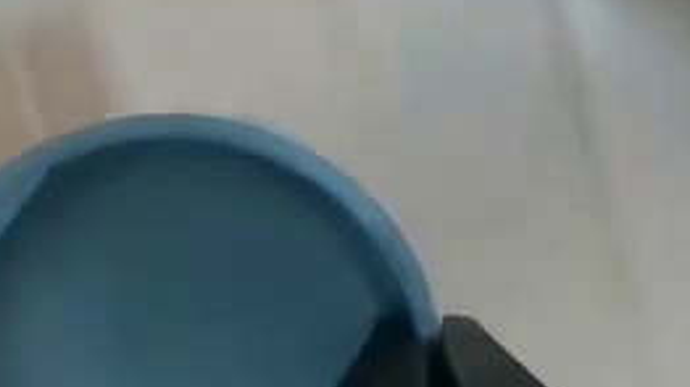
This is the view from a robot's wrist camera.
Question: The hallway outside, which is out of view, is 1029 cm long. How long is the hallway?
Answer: The hallway is given as 1029 cm long.

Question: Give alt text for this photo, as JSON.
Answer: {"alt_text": "Blurry close-up of a round blue object with a raised rim over a pale surface, with a dark gripper tip at the bottom edge"}

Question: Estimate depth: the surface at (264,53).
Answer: ~176 mm

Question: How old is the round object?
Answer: I can't tell its age from a photo.

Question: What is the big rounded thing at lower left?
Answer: It looks like a blue bowl or a similar round, rimmed item.

